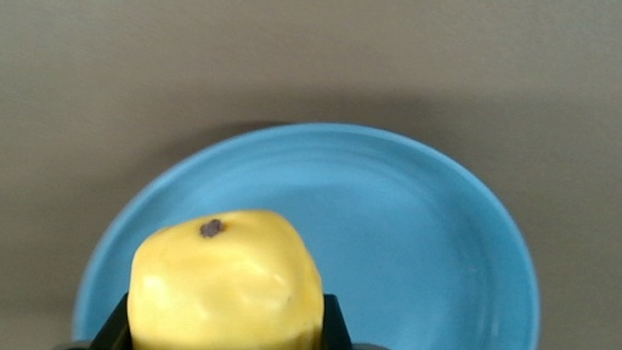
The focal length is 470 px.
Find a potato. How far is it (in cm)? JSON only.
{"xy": [225, 321], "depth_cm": 12.1}
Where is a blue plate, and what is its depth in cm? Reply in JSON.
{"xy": [419, 254], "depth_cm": 21.0}
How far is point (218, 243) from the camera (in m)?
0.125
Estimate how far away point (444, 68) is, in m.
0.203
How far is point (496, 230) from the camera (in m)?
0.195
